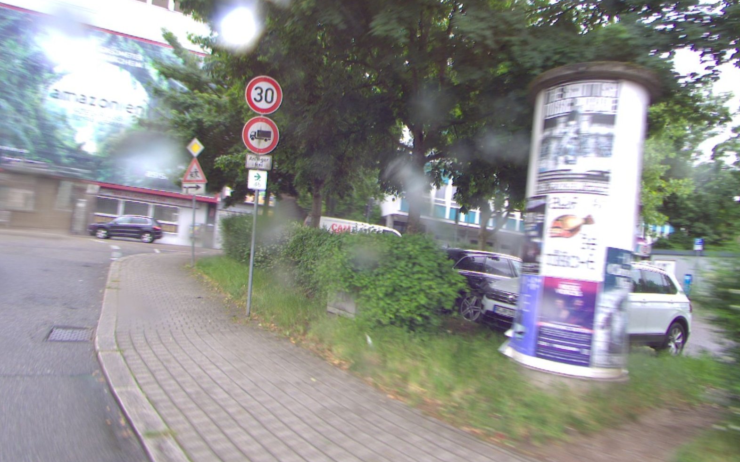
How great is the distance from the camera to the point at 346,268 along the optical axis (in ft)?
22.1

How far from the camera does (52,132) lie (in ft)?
101

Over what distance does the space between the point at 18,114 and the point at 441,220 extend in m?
30.3

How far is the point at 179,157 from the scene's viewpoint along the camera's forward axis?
15.9 metres

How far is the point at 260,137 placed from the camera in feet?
25.6

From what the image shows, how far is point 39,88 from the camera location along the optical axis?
1207 inches

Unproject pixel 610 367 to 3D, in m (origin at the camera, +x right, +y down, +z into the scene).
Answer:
(2.45, 1.34, 4.60)

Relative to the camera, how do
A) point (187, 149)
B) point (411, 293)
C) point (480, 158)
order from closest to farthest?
point (411, 293) → point (480, 158) → point (187, 149)

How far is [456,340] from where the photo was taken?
6179 mm

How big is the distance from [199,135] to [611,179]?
1294 cm

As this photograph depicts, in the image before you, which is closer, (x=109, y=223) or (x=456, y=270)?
(x=456, y=270)

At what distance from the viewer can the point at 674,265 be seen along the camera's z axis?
99.7ft

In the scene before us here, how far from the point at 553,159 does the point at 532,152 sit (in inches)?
17.0

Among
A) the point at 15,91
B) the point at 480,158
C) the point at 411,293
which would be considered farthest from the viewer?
the point at 15,91

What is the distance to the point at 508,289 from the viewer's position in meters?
7.34

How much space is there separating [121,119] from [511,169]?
31.4 m

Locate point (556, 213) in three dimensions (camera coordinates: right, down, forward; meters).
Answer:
(1.98, -0.18, 4.88)

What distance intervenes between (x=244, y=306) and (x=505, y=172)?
5274mm

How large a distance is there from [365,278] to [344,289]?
1.20 ft

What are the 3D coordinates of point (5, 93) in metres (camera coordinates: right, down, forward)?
(-22.49, -8.14, 30.06)

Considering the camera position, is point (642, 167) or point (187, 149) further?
point (187, 149)

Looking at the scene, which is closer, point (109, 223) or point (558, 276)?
point (558, 276)

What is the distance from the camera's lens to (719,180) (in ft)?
107
